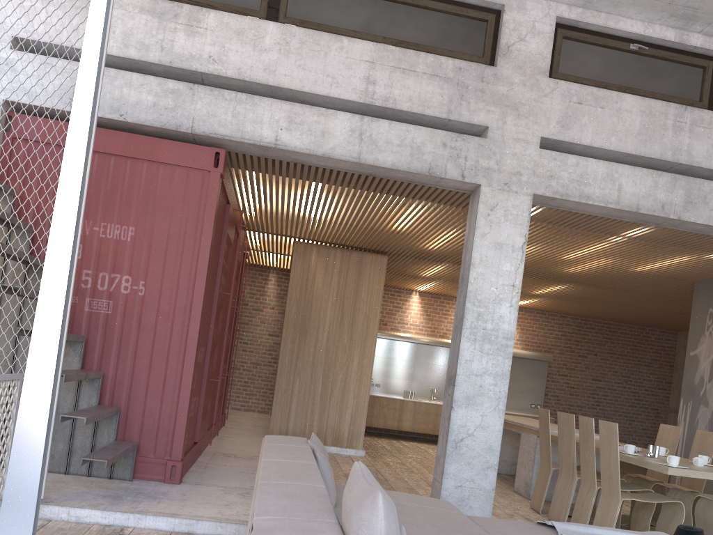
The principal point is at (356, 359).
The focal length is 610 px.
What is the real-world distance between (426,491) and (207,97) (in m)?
4.89

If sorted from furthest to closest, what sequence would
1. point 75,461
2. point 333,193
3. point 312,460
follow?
point 333,193 → point 75,461 → point 312,460

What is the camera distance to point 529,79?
5874 millimetres

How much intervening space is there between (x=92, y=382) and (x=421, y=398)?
29.1 ft

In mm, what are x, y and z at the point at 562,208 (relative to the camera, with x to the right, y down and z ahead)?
(2100, -1540, 6232)

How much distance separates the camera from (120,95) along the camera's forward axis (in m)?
5.39

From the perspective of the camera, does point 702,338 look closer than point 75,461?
No

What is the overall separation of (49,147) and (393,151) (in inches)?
122

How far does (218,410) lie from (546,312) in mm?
8636

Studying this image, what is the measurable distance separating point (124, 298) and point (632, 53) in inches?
217

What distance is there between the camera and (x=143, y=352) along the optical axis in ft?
18.2

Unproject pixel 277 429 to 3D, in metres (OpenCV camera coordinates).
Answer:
(-1.22, 1.08, 9.45)

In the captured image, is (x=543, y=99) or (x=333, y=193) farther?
(x=333, y=193)

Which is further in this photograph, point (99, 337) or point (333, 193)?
point (333, 193)

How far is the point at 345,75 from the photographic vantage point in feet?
18.5

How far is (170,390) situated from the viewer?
5.57 m

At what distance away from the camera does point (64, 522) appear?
4.33 metres

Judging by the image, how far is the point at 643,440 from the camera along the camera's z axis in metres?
14.5

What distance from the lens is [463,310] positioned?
5.85m

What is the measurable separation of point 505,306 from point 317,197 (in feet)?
10.7

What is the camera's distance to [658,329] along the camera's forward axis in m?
14.6

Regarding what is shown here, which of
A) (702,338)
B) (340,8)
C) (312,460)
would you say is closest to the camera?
(312,460)

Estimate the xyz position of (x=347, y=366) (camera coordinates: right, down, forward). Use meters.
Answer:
(-0.15, 0.10, 9.58)
